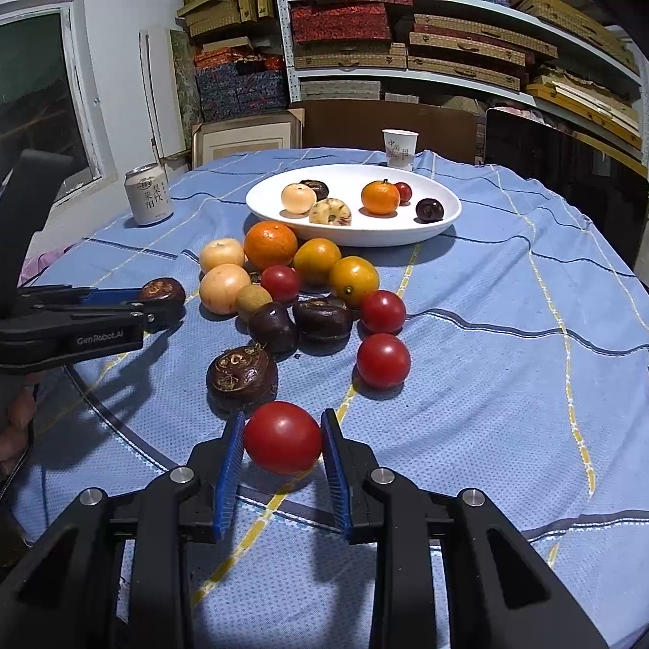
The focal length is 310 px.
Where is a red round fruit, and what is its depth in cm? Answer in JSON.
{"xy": [282, 438], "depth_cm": 10.4}
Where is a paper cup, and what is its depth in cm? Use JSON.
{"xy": [399, 143], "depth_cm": 47.4}
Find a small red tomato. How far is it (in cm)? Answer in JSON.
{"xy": [382, 307], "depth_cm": 18.8}
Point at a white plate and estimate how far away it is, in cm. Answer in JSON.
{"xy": [399, 228], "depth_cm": 23.6}
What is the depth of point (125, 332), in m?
0.138
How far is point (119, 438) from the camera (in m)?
0.157
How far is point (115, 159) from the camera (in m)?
1.129
